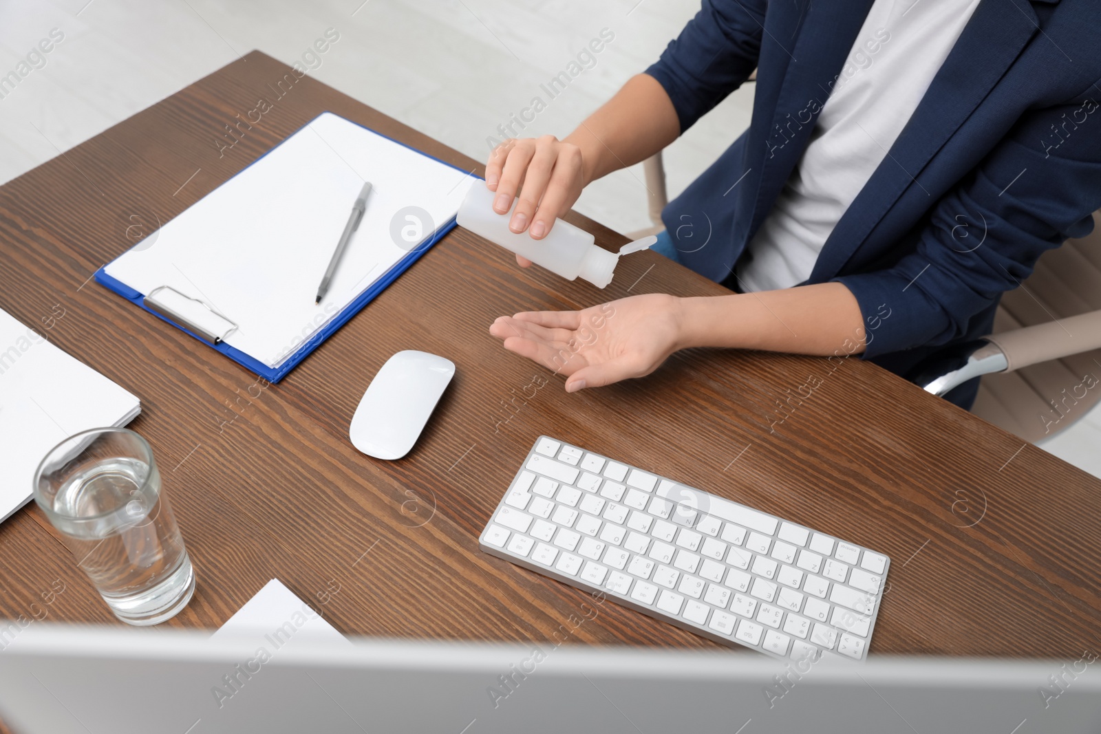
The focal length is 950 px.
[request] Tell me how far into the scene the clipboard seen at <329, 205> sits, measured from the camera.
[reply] around 81.1 centimeters
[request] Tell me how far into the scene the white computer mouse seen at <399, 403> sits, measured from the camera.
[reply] around 67.9 centimeters
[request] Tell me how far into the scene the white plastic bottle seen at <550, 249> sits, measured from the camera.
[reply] around 74.5 centimeters
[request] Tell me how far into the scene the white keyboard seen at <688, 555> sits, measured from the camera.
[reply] around 62.4 centimeters
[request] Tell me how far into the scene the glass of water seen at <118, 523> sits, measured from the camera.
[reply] around 54.2 centimeters
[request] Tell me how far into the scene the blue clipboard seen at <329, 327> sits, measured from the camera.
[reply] around 72.9 centimeters
